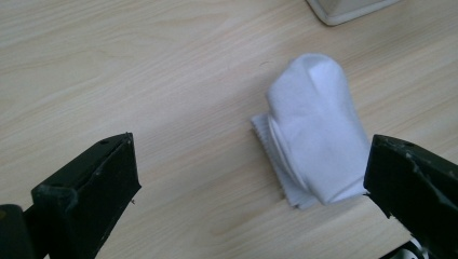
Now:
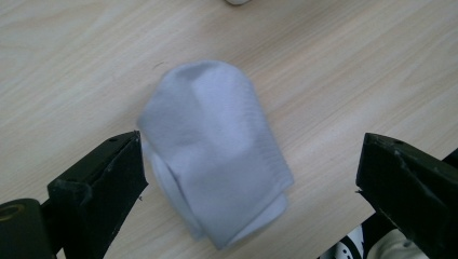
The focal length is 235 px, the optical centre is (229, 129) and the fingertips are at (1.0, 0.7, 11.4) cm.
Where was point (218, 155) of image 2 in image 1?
[324, 128]
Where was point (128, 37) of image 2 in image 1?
[242, 39]
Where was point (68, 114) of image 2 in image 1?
[190, 91]
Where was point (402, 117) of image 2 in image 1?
out of view
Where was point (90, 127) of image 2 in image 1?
[205, 103]
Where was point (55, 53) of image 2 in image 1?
[187, 45]
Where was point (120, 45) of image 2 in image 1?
[236, 45]
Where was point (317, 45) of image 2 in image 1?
[395, 64]
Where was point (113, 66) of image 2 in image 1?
[229, 59]
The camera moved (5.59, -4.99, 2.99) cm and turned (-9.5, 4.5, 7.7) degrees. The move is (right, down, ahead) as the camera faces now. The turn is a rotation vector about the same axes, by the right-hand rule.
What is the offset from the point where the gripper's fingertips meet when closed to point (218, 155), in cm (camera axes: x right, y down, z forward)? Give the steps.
Same point in image 1: (324, 128)
Lens distortion: small
Corrected for the turn = (324, 128) rotated by (9.5, -4.5, -7.7) degrees = (301, 78)
Parallax in x = 301 − 218 = 83 px
Pixels from centre = 301 − 229 = 72 px
Depth = (focal length × move right − pixels from centre × move ahead) ÷ parallax = (235 × 5.59 − 72 × 2.99) ÷ 83 = (1313.65 − 215.28) ÷ 83 = 1098.37 ÷ 83 = 13.2 cm
Right of the camera = (x − centre x) × depth ÷ focal length = (218 − 229) × 13.2 ÷ 235 = -0.6 cm
Down from the camera = (y − centre y) × depth ÷ focal length = (155 − 129) × 13.2 ÷ 235 = 1.5 cm
Offset = (right, down, depth) − fingertips = (-0.6, 1.5, 13.2) − (1.0, 0.7, 11.4) = (-1.6, 0.8, 1.8) cm
Between the fingers? no
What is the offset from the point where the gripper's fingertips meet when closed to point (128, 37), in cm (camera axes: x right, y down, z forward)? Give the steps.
Same point in image 1: (242, 39)
Lens distortion: small
Corrected for the turn = (242, 39) rotated by (9.5, -4.5, -7.7) degrees = (208, -9)
Parallax in x = 208 − 128 = 80 px
Pixels from centre = 208 − 229 = -21 px
Depth = (focal length × move right − pixels from centre × move ahead) ÷ parallax = (235 × 5.59 − (-21) × 2.99) ÷ 80 = (1313.65 − (-62.79)) ÷ 80 = 1376.44 ÷ 80 = 17.2 cm
Right of the camera = (x − centre x) × depth ÷ focal length = (128 − 229) × 17.2 ÷ 235 = -7.4 cm
Down from the camera = (y − centre y) × depth ÷ focal length = (37 − 129) × 17.2 ÷ 235 = -6.7 cm
Offset = (right, down, depth) − fingertips = (-7.4, -6.7, 17.2) − (1.0, 0.7, 11.4) = (-8.4, -7.4, 5.8) cm
Between the fingers? no
